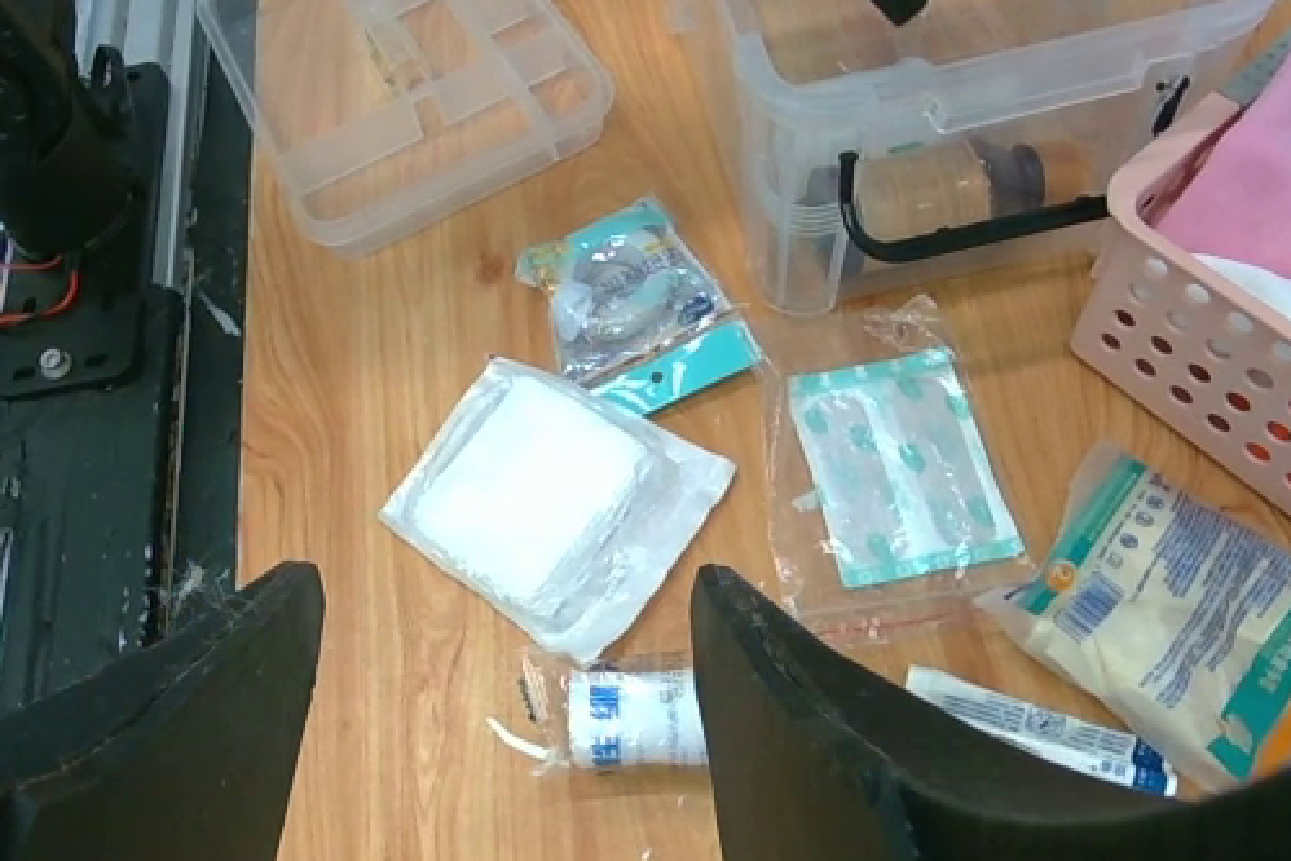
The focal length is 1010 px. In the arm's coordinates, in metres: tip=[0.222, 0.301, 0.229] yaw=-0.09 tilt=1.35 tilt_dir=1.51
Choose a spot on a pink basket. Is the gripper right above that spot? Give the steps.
Pink basket: pixel (1281, 407)
Where the gripper would land: (605, 809)
Offset right in the image ≈ 0.221 m
Offset up in the image ≈ 0.107 m
Image right, in the arm's axes = (cos(yaw), sin(yaw)) = (cos(-0.09), sin(-0.09)) = (0.996, -0.090)
Image up, in the arm's axes = (-sin(yaw), cos(yaw)) = (0.090, 0.996)
Move = offset right · image right + offset up · image up = 0.221 · (0.996, -0.090) + 0.107 · (0.090, 0.996) = (0.230, 0.087) m
New position = tip + move = (0.222, 0.301) + (0.230, 0.087) = (0.452, 0.388) m
Length of the move = √(0.230² + 0.087²) = 0.246 m
Lined up (within 0.02 m)? 0.246 ≥ 0.02, so no
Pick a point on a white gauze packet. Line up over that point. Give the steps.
White gauze packet: pixel (557, 502)
Where the gripper would land: (605, 809)
Offset right in the image ≈ -0.014 m
Offset up in the image ≈ 0.108 m
Image right, in the arm's axes = (cos(yaw), sin(yaw)) = (cos(-0.09), sin(-0.09)) = (0.996, -0.090)
Image up, in the arm's axes = (-sin(yaw), cos(yaw)) = (0.090, 0.996)
Move = offset right · image right + offset up · image up = -0.014 · (0.996, -0.090) + 0.108 · (0.090, 0.996) = (-0.004, 0.109) m
New position = tip + move = (0.222, 0.301) + (-0.004, 0.109) = (0.218, 0.410) m
Length of the move = √((-0.004)² + 0.109²) = 0.109 m
Lined up before the move (within 0.02 m)? 0.109 ≥ 0.02, so no
